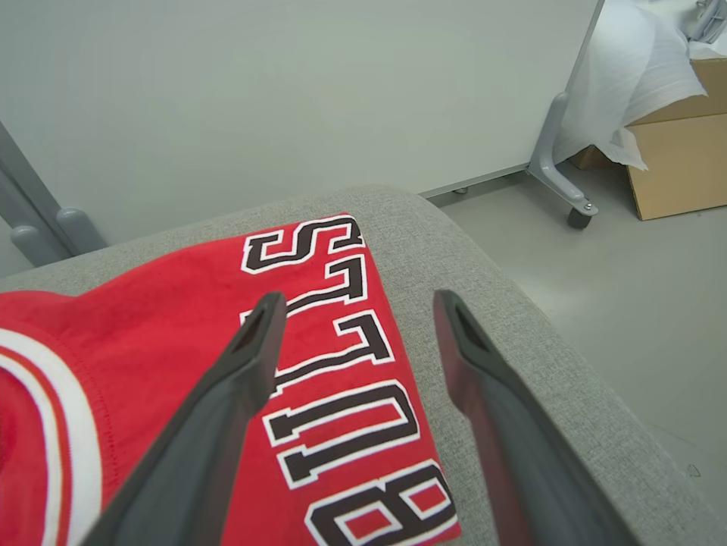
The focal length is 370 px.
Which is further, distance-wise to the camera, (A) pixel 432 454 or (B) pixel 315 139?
(B) pixel 315 139

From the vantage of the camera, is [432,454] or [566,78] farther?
[566,78]

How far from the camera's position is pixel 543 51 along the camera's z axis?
25.73 inches

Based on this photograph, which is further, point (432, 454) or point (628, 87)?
point (628, 87)

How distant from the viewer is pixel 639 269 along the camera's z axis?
2.382ft

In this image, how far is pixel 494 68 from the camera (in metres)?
0.627

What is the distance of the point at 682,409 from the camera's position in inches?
22.10

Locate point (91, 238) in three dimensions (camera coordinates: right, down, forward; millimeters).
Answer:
(-396, -50, 518)

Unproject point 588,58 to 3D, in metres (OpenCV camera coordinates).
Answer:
(0.432, -0.410, 0.714)

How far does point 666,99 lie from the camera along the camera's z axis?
0.668 metres

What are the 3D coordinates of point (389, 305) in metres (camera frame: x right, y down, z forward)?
(0.017, 0.021, 0.243)

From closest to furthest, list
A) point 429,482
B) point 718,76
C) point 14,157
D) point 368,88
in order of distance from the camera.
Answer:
point 429,482
point 14,157
point 368,88
point 718,76

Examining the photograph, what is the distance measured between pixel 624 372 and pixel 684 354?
120mm

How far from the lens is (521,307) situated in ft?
0.848

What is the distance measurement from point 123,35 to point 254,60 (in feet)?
0.482

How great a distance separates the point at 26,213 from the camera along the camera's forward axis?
0.453m

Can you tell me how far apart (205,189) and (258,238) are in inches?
13.42

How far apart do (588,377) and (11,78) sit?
1.963 ft

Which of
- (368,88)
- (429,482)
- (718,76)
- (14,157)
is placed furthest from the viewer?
(718,76)

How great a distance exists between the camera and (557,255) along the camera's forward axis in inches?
29.31

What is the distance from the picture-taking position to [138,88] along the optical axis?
42.7cm

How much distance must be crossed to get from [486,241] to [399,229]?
20.46 inches

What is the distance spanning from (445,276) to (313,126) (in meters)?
0.389
